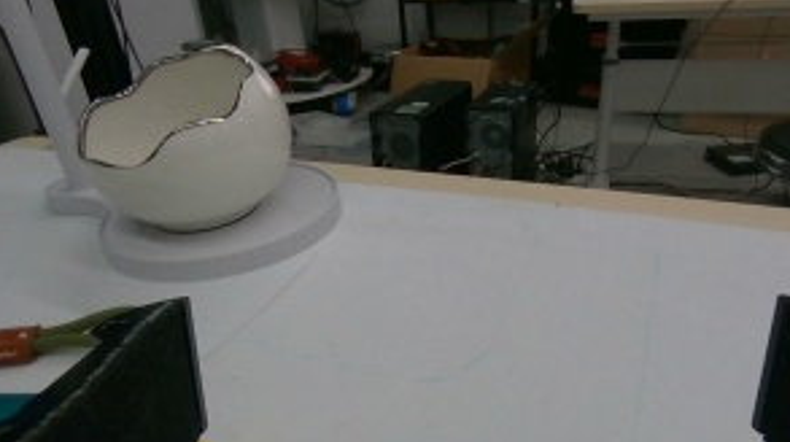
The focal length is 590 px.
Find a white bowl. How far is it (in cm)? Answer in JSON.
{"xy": [181, 141], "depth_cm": 32.8}
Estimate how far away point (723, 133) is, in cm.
217.2
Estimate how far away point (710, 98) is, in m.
1.746
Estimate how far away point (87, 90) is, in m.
1.374
